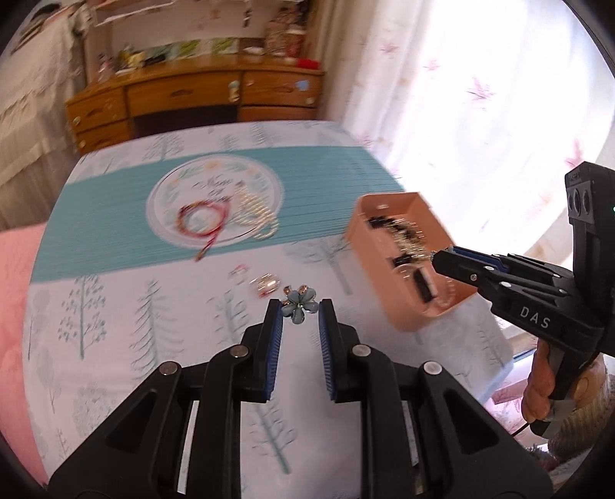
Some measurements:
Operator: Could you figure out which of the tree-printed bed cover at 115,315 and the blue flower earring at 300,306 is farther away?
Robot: tree-printed bed cover
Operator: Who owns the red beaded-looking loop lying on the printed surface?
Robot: The photo can't show who owns the red loop, so I can't tell.
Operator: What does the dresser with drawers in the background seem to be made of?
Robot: It seems to be made of wood.
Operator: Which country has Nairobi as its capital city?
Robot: Nairobi is the capital of Kenya.
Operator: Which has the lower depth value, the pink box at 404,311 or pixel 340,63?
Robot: pink box at 404,311
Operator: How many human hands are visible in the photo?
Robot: Just one
